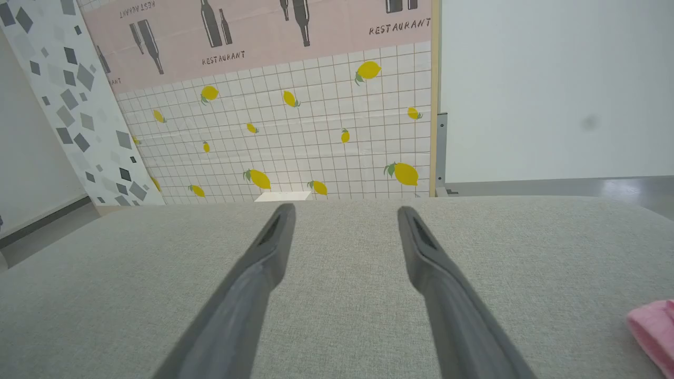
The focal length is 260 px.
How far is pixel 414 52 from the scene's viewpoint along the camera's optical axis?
2.474 feet

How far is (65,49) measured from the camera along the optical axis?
1007 millimetres

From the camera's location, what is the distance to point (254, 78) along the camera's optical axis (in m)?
0.896

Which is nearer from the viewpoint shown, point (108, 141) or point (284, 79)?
point (284, 79)

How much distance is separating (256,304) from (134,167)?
1.479 metres

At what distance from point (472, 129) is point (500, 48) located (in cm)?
27.6

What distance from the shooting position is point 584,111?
0.858m

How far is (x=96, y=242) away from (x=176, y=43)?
76.4 cm

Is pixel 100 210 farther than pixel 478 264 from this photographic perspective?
Yes

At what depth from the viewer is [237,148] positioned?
3.397 feet

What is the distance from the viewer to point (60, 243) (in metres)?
0.490

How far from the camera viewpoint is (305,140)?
37.51 inches

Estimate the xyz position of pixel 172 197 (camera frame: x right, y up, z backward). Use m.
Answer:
(-0.787, -0.047, -1.242)

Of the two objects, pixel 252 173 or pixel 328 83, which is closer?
pixel 328 83

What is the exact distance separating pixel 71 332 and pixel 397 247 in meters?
0.376

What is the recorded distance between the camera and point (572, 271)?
9.82 inches

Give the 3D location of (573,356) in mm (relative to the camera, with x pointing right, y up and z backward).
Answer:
(172, -123, -180)
